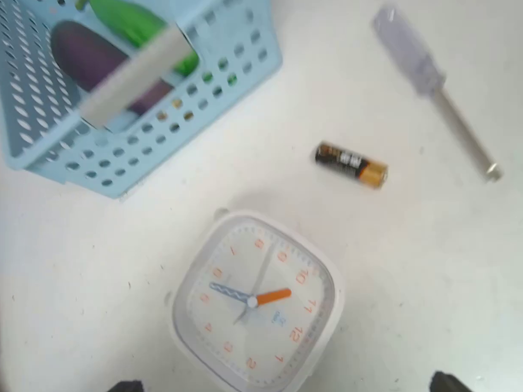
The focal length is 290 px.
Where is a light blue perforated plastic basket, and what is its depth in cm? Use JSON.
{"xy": [137, 164], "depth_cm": 25.0}
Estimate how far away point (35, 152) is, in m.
0.194
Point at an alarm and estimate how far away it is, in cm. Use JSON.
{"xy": [254, 306], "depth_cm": 18.9}
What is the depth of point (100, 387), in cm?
22.7
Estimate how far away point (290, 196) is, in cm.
21.0
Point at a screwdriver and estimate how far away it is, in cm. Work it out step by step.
Pixel: (434, 89)
Opposite edges: (378, 11), (500, 176)
Size in pixels = sqrt((500 - 378)**2 + (176 - 11)**2) = 205 px
Physical size ~ 14.4 cm
Depth = focal length * physical size / size in pixels = 290 * 14.4 / 205 = 20.4 cm
